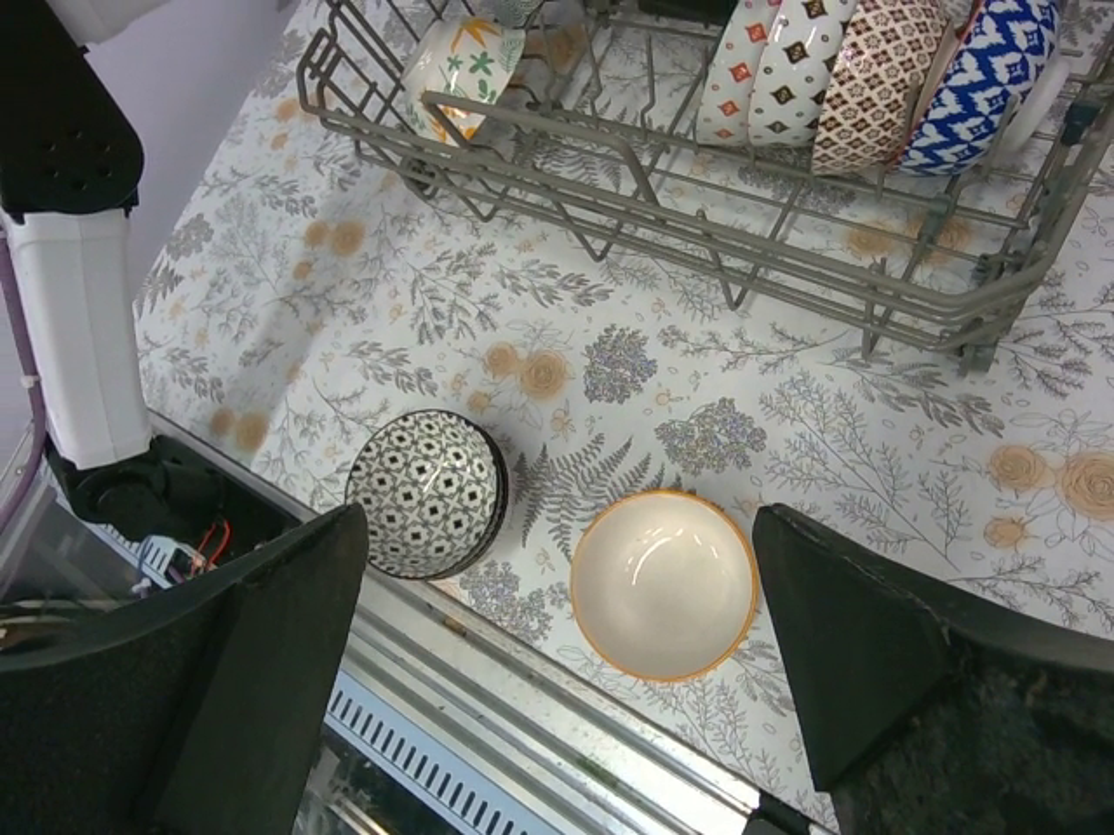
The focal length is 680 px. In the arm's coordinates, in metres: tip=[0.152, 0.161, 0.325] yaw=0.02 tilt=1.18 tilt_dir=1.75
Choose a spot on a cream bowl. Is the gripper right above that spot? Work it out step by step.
Cream bowl: pixel (664, 587)
Where the gripper would land: (741, 579)
Gap right in the image ≈ -0.048 m
Gap up in the image ≈ -0.003 m
Image right, in the arm's axes = (cos(yaw), sin(yaw)) = (cos(0.02), sin(0.02)) = (1.000, 0.020)
Image up, in the arm's axes = (-sin(yaw), cos(yaw)) = (-0.020, 1.000)
Move = gap right * image right + gap up * image up = -0.048 * (1.000, 0.020) + (-0.003) * (-0.020, 1.000) = (-0.048, -0.004) m
New position = tip + move = (0.152, 0.161) + (-0.048, -0.004) = (0.104, 0.157) m
Length of the move = sqrt((-0.048)^2 + (-0.004)^2) = 0.048 m
Lined up (within 0.02 m)? 0.048 >= 0.02, so no
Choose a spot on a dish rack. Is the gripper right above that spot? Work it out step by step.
Dish rack: pixel (926, 261)
Where the gripper would land: (741, 579)
Gap right in the image ≈ 0.131 m
Gap up in the image ≈ 0.201 m
Image right, in the arm's axes = (cos(yaw), sin(yaw)) = (cos(0.02), sin(0.02)) = (1.000, 0.020)
Image up, in the arm's axes = (-sin(yaw), cos(yaw)) = (-0.020, 1.000)
Move = gap right * image right + gap up * image up = 0.131 * (1.000, 0.020) + 0.201 * (-0.020, 1.000) = (0.127, 0.204) m
New position = tip + move = (0.152, 0.161) + (0.127, 0.204) = (0.279, 0.365) m
Length of the move = sqrt(0.127^2 + 0.204^2) = 0.240 m
Lined up (within 0.02 m)? 0.240 >= 0.02, so no
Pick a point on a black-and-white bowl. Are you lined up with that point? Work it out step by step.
Black-and-white bowl: pixel (427, 479)
Where the gripper would land: (741, 579)
Gap right in the image ≈ -0.199 m
Gap up in the image ≈ 0.069 m
Image right, in the arm's axes = (cos(yaw), sin(yaw)) = (cos(0.02), sin(0.02)) = (1.000, 0.020)
Image up, in the arm's axes = (-sin(yaw), cos(yaw)) = (-0.020, 1.000)
Move = gap right * image right + gap up * image up = -0.199 * (1.000, 0.020) + 0.069 * (-0.020, 1.000) = (-0.200, 0.065) m
New position = tip + move = (0.152, 0.161) + (-0.200, 0.065) = (-0.048, 0.226) m
Length of the move = sqrt((-0.200)^2 + 0.065^2) = 0.210 m
Lined up (within 0.02 m)? 0.210 >= 0.02, so no
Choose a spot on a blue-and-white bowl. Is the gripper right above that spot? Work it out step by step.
Blue-and-white bowl: pixel (1003, 53)
Where the gripper would land: (741, 579)
Gap right in the image ≈ 0.157 m
Gap up in the image ≈ 0.241 m
Image right, in the arm's axes = (cos(yaw), sin(yaw)) = (cos(0.02), sin(0.02)) = (1.000, 0.020)
Image up, in the arm's axes = (-sin(yaw), cos(yaw)) = (-0.020, 1.000)
Move = gap right * image right + gap up * image up = 0.157 * (1.000, 0.020) + 0.241 * (-0.020, 1.000) = (0.152, 0.244) m
New position = tip + move = (0.152, 0.161) + (0.152, 0.244) = (0.304, 0.405) m
Length of the move = sqrt(0.152^2 + 0.244^2) = 0.287 m
Lined up (within 0.02 m)? 0.287 >= 0.02, so no
